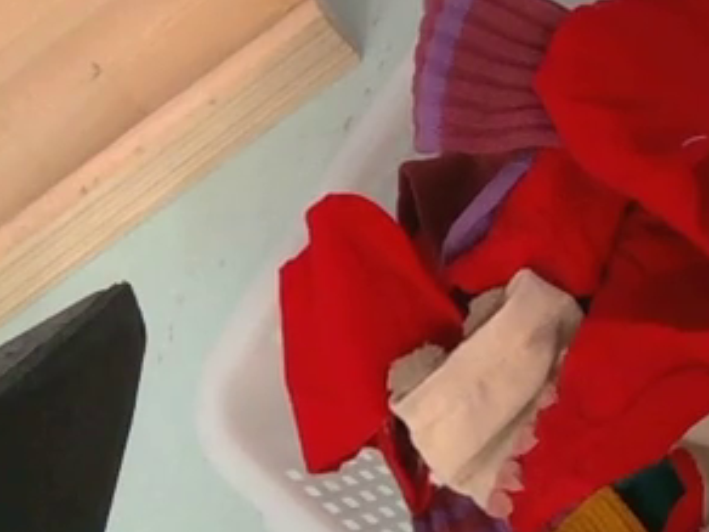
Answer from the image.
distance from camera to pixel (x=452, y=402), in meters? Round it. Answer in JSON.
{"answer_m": 0.37}
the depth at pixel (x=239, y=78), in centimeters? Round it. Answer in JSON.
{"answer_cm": 52}
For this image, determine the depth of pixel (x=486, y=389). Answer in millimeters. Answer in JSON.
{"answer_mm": 364}
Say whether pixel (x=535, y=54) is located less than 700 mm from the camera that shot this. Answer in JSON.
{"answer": true}
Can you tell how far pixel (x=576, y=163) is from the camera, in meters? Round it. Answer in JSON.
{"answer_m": 0.37}
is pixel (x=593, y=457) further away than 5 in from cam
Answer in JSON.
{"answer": true}
